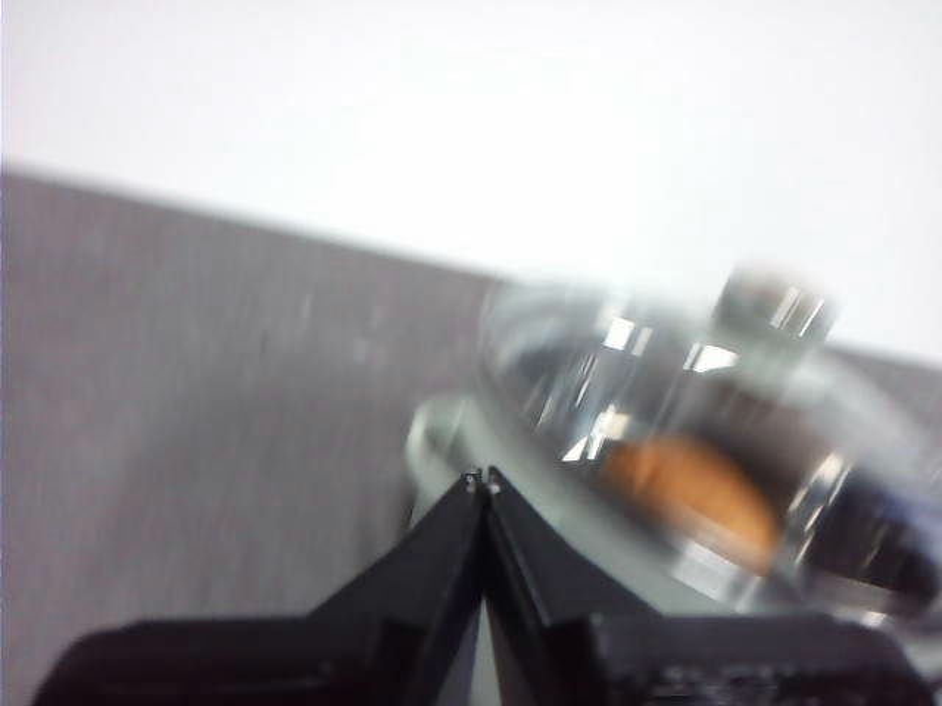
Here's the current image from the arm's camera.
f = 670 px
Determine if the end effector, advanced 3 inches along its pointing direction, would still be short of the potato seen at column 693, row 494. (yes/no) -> Yes
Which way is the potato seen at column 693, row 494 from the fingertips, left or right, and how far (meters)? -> 0.104 meters to the right, roughly.
